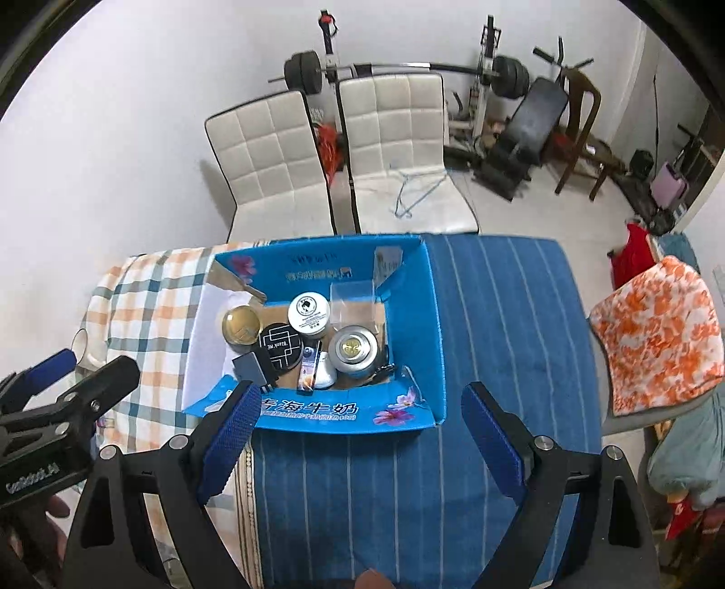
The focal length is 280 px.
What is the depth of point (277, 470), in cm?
36.1
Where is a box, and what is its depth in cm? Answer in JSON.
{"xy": [283, 268], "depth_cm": 42.5}
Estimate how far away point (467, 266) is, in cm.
48.6
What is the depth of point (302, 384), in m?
0.385
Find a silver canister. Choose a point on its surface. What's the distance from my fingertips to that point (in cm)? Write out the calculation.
Where the fingertips would meet: pixel (364, 383), depth ≈ 12.9 cm
Silver canister: pixel (353, 348), depth ≈ 37.7 cm
Ahead = object depth - fingertip depth = 37.7 - 12.9 = 24.8 cm
Right of the fingertips ≈ -1.3 cm
Down from the fingertips ≈ 2.0 cm
Distance = √(ahead² + right² + down²) = √(24.8² + (-1.3)² + 2.0²) = 24.9 cm
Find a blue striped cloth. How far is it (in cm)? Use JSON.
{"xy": [411, 506], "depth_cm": 32.7}
